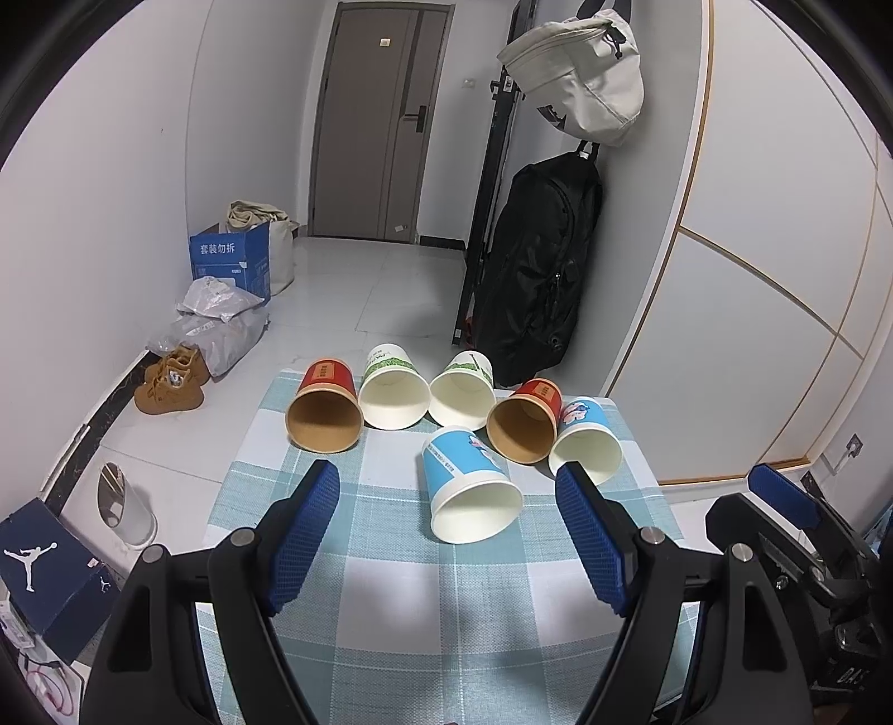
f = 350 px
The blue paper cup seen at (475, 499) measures six centimetres across.
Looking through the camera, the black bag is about fifty-eight centimetres away.
